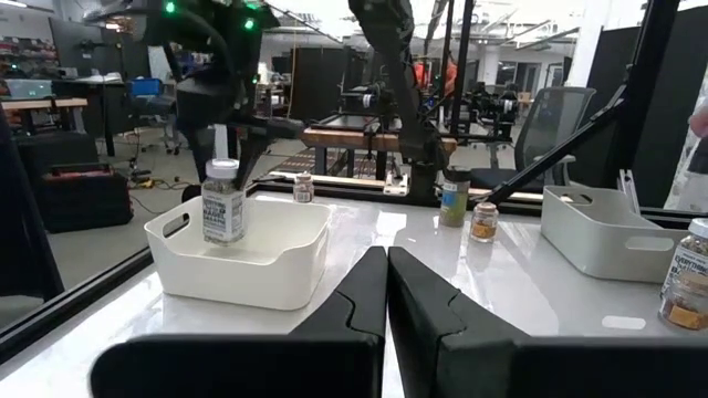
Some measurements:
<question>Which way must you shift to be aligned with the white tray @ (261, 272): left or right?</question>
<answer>left</answer>
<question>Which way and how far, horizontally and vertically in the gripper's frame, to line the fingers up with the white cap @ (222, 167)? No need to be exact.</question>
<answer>left: 17 centimeters, down: 5 centimeters</answer>
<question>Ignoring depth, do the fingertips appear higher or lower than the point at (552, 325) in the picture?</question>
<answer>higher</answer>
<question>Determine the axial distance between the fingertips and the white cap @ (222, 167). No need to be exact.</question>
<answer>about 31 centimeters</answer>
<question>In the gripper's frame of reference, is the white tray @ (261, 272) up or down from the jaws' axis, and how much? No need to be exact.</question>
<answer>down: 14 centimeters</answer>
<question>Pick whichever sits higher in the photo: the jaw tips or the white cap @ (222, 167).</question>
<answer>the white cap @ (222, 167)</answer>
